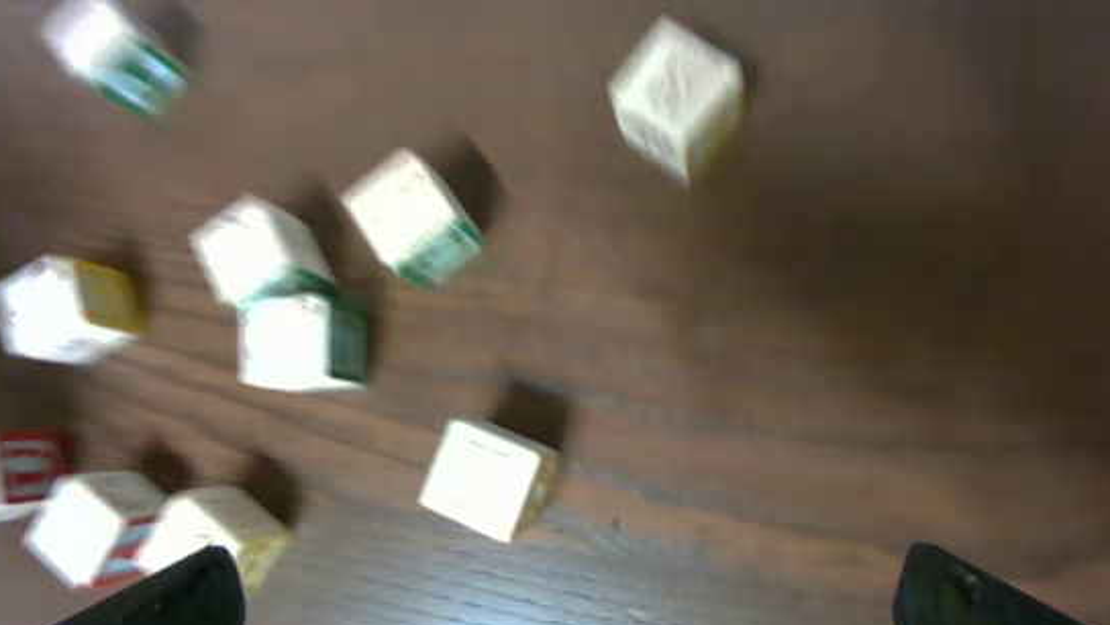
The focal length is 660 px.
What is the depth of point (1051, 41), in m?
0.213
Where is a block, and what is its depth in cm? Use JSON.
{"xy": [678, 80], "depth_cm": 20.7}
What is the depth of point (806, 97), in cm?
22.8
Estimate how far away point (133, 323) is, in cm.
27.3
